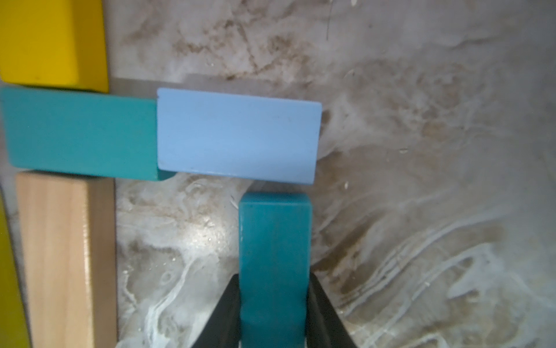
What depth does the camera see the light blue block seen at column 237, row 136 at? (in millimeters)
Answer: 72 mm
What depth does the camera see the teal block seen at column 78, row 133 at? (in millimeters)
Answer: 73 mm
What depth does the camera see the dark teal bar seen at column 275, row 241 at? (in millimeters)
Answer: 78 mm
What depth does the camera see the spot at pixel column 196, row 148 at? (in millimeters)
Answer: 73 mm
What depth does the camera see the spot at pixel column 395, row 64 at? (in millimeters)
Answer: 80 mm
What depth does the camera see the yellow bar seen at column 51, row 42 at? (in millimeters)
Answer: 69 mm
